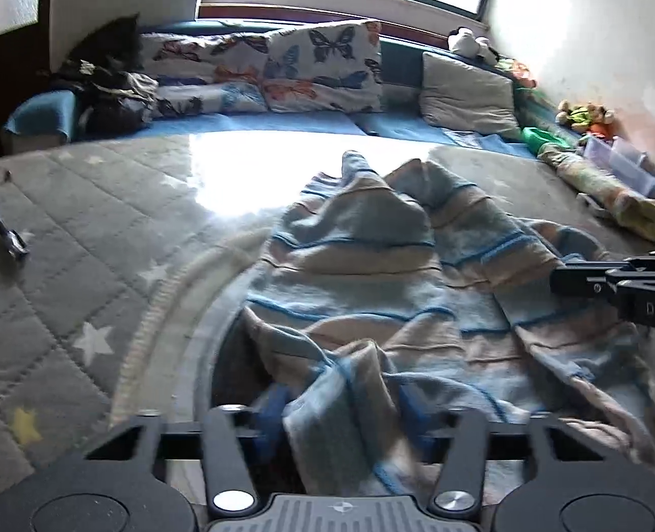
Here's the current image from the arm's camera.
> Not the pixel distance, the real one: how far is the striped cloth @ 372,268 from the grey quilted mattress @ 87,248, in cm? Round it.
21 cm
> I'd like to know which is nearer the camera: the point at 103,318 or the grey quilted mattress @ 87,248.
the point at 103,318
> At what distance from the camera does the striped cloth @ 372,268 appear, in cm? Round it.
24 cm
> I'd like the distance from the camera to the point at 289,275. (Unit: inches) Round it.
9 in
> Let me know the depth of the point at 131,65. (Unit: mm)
1426 mm
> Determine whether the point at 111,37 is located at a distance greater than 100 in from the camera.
no
